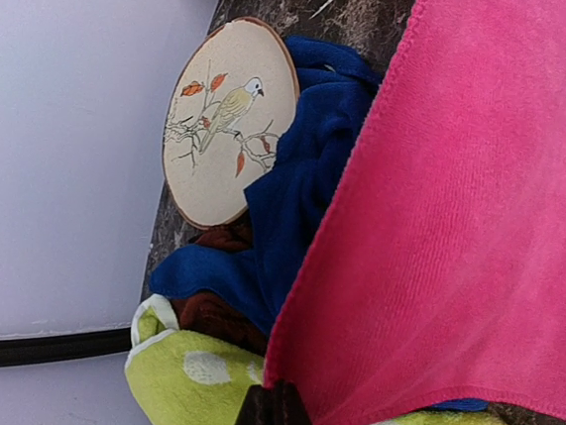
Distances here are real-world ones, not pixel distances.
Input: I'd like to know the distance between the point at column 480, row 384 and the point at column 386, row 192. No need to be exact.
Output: 0.11 metres
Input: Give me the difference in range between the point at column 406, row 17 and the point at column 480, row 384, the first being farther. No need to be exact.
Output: 0.07 metres
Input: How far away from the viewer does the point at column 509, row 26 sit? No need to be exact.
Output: 0.13 metres
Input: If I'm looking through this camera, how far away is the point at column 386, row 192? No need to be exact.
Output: 0.13 metres
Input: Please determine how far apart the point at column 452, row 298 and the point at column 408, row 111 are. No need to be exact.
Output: 0.08 metres
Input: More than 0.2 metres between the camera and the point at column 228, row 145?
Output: yes
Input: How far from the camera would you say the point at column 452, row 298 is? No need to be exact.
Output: 0.13 metres
